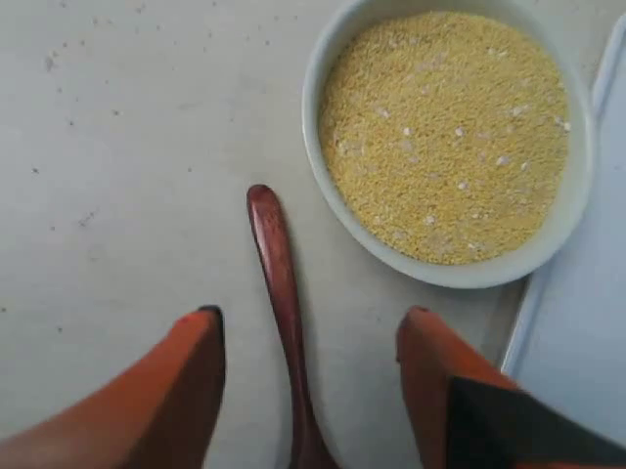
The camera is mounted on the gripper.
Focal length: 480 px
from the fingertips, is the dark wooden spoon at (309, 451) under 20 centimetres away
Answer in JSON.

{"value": true}

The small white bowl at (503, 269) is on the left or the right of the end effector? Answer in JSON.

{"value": "right"}

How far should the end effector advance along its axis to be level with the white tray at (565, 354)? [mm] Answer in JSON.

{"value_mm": 103}

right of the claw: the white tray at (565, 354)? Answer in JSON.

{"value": true}

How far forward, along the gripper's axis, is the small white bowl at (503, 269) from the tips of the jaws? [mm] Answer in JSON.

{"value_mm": 60}

